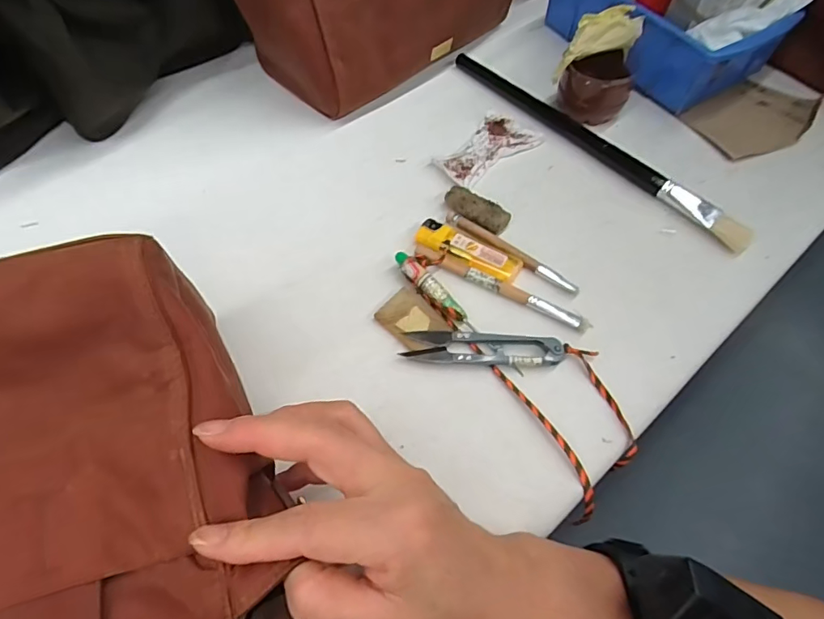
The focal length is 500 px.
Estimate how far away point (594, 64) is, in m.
0.40
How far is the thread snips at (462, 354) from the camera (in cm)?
32.3
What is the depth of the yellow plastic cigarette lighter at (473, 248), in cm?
36.1
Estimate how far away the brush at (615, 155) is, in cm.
42.6
